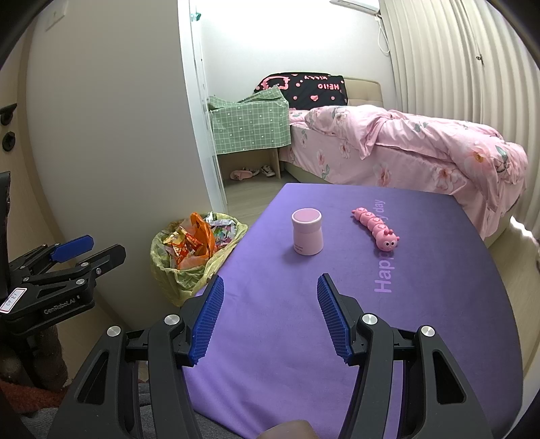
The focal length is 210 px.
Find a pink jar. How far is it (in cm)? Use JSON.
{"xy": [306, 232], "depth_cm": 33.6}
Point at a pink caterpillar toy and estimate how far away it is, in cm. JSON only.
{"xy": [376, 228], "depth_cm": 35.1}
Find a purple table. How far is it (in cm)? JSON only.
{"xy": [270, 337], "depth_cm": 23.6}
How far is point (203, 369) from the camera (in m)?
0.201
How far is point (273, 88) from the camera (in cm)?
179.1
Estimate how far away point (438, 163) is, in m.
0.493
